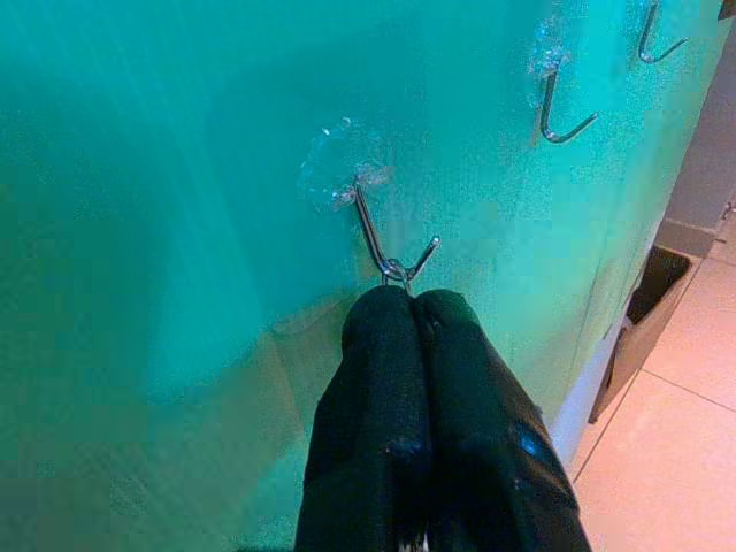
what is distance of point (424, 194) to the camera That's 11.6 centimeters.
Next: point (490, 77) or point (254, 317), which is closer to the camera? Point (254, 317) is nearer.
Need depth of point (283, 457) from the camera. Maybe 11.2 centimeters.
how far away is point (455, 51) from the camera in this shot About 10.5 centimeters from the camera.
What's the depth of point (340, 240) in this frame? About 9.8 centimeters from the camera.
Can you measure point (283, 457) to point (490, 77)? The distance is about 10.8 centimeters.
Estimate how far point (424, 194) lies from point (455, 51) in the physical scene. Around 3.3 centimeters, point to point.
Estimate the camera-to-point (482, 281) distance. Approximately 16.4 centimeters.
